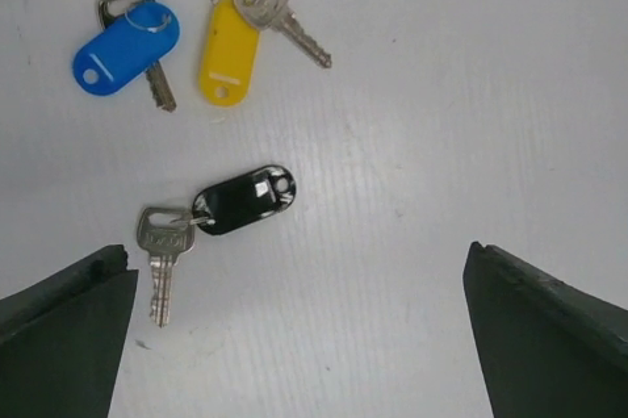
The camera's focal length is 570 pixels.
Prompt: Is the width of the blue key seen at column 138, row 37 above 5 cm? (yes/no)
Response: No.

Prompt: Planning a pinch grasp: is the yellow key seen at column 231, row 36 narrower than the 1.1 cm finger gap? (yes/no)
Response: No.

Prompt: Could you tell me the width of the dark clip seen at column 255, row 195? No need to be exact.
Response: Approx. 2 cm.

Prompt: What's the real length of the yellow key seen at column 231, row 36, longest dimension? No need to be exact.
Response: Approx. 4 cm.

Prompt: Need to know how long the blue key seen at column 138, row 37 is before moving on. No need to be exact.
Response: Approx. 5 cm.

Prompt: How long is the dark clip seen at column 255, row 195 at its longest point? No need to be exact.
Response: Approx. 5 cm.

